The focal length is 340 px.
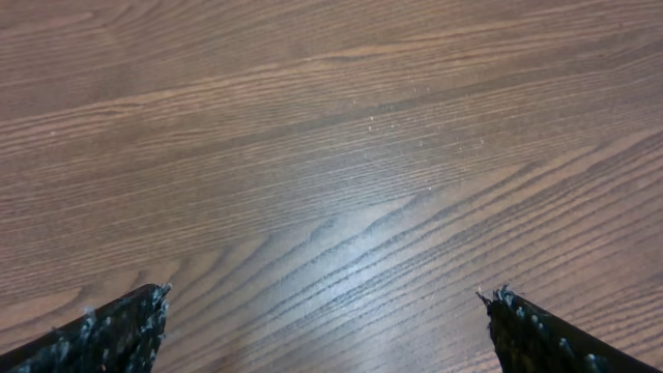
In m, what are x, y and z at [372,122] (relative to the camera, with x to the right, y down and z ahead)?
(0.035, -0.057, 0.297)

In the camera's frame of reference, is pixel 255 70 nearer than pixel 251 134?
No

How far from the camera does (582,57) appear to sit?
1.109ft

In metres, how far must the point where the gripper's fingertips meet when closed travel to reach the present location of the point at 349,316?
0.149

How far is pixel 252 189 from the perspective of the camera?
0.879ft

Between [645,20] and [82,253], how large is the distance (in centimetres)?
58.3

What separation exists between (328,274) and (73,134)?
0.246m

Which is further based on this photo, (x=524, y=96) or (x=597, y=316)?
(x=524, y=96)

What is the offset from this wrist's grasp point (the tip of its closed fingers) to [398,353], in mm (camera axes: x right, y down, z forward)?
(45, 78, 129)

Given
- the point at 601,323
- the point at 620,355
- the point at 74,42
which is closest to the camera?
the point at 620,355

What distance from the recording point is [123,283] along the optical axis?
0.774 feet

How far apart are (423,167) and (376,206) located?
2.13 inches

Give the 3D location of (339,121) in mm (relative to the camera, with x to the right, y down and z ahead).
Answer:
(6, -58, 296)

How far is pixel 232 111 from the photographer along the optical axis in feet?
0.975

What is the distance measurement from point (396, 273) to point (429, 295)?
0.028 meters

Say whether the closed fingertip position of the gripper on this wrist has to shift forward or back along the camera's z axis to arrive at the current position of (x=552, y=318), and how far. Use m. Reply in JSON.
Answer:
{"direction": "back", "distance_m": 0.021}

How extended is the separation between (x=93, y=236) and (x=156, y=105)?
12.2 cm

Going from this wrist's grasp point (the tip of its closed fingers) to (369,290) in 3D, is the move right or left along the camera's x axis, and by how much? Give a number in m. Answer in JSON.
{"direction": "right", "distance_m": 0.027}

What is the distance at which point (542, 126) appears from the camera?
30.2 centimetres

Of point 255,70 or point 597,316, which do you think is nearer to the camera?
point 597,316

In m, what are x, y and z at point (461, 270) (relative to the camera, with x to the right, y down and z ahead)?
(0.095, 0.062, 0.248)

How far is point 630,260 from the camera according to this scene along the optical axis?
25.5 centimetres

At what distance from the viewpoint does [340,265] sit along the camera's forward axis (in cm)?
24.6

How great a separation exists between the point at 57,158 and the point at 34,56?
122 millimetres

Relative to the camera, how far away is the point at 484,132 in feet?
0.976

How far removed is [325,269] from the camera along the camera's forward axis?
0.245m

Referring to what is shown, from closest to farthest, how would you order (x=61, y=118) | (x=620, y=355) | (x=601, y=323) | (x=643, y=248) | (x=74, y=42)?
(x=620, y=355)
(x=601, y=323)
(x=643, y=248)
(x=61, y=118)
(x=74, y=42)
